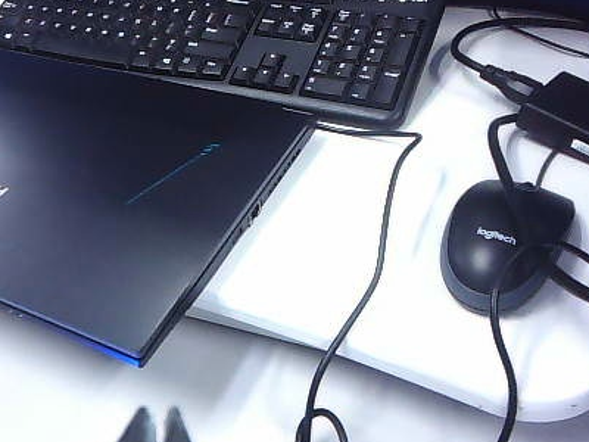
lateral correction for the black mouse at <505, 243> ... Right
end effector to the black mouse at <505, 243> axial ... 0.220 meters
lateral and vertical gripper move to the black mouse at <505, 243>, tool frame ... 0.156 meters to the right and 0.144 meters down
